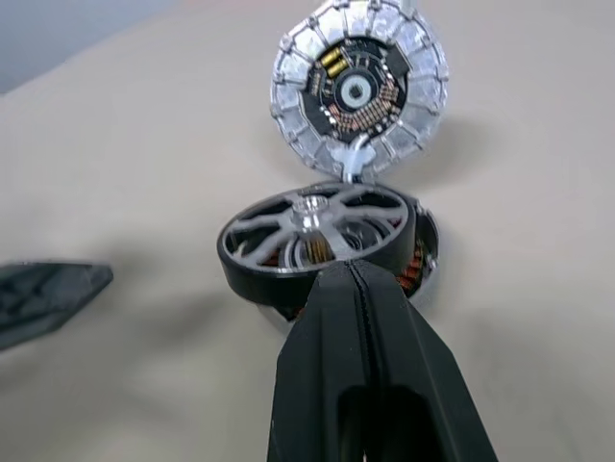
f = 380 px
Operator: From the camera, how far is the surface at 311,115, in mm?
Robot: 203 millimetres
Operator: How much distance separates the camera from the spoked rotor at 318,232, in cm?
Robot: 14.7 centimetres
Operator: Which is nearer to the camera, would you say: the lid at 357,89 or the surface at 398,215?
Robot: the surface at 398,215
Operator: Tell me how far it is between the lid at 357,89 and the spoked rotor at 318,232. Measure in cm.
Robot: 8.9 centimetres
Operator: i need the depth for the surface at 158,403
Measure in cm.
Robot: 16.7 centimetres
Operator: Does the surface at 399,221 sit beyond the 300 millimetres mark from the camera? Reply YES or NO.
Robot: NO
